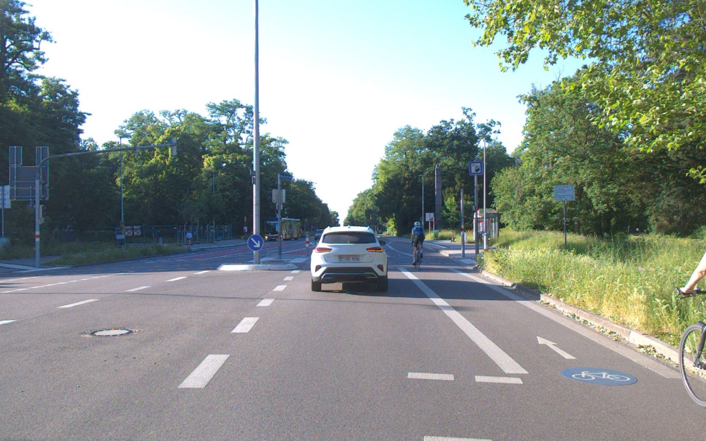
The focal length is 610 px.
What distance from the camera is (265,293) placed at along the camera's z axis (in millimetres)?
13867

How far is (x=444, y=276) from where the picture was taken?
58.1 ft

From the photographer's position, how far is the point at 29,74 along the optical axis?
41.2 m

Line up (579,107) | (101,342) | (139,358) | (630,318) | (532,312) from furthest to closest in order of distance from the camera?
(579,107) → (532,312) → (630,318) → (101,342) → (139,358)

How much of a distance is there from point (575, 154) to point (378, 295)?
5235 cm

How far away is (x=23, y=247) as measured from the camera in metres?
37.7

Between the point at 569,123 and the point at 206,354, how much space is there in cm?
5935

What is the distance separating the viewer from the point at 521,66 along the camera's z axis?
40.4 ft

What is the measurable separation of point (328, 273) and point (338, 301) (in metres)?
1.14

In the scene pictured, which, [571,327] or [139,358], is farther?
[571,327]

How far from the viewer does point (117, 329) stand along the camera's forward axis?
29.2 ft

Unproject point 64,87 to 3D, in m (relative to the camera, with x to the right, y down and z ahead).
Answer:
(-25.44, -11.22, 54.09)

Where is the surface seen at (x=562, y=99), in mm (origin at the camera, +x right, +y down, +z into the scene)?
(21634, -11856, 63155)

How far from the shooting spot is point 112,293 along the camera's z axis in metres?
13.9

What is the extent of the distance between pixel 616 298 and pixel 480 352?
3317 mm

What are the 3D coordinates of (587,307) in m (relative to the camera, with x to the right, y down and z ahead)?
(4.06, 1.44, 10.61)

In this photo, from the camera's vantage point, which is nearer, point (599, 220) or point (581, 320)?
point (581, 320)

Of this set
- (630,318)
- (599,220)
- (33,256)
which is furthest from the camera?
(599,220)

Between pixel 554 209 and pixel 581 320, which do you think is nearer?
pixel 581 320

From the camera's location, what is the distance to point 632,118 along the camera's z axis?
943 centimetres

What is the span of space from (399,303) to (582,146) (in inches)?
2205

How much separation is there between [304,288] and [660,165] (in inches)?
2332

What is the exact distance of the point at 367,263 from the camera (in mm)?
13411
